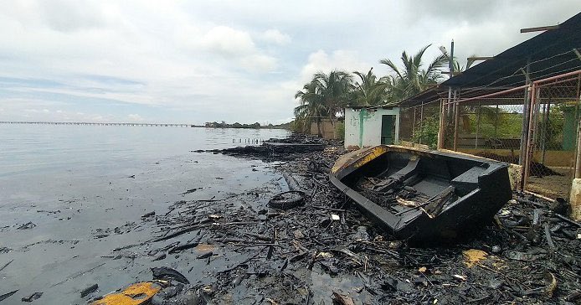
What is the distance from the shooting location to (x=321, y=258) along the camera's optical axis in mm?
4344

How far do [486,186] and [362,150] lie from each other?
4463mm

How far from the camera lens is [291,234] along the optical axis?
17.8 ft

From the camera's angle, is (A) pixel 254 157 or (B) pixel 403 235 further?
(A) pixel 254 157

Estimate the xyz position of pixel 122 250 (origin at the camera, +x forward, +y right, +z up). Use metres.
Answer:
(5.15, -2.78, -1.63)

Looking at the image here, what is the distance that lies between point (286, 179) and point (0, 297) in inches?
319

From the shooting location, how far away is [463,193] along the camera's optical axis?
448cm

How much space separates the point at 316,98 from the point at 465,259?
31.3 m

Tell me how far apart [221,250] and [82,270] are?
1.97 meters

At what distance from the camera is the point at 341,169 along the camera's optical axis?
24.8 ft

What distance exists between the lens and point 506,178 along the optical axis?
3.95 m

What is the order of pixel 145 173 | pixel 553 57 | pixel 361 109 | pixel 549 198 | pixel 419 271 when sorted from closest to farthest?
1. pixel 419 271
2. pixel 549 198
3. pixel 553 57
4. pixel 145 173
5. pixel 361 109

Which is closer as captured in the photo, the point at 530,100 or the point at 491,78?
the point at 530,100

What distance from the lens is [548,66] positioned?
915 centimetres

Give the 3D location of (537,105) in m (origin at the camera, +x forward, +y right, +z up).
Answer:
(5.45, 4.33, 0.83)

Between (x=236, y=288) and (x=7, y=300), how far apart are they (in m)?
2.79

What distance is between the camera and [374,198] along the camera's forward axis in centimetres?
615

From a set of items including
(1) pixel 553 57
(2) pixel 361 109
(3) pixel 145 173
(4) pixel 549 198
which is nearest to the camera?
(4) pixel 549 198

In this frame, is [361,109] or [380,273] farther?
[361,109]

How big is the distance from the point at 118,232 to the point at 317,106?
31084 millimetres

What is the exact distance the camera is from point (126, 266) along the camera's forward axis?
4.55 meters

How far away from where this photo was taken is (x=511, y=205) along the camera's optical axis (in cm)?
556

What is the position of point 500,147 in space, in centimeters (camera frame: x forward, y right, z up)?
(1216, 819, 21)
